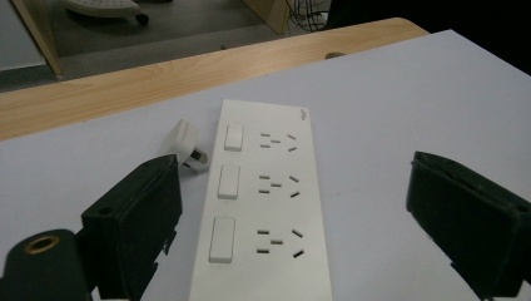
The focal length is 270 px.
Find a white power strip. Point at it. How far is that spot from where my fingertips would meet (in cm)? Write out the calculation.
Where the fingertips would meet: at (288, 168), depth ≈ 11.4 cm
White power strip: at (263, 207), depth ≈ 19.4 cm
Forward = object depth - fingertip depth = 19.4 - 11.4 = 8.0 cm
Right of the fingertips ≈ -1.1 cm
Down from the fingertips ≈ 3.3 cm
Total distance = √(forward² + right² + down²) = √(8.0² + (-1.1)² + 3.3²) = 8.7 cm
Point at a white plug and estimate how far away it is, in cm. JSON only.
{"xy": [184, 146], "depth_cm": 20.7}
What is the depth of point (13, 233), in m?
0.185
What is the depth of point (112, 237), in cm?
5.9
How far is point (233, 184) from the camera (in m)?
0.200
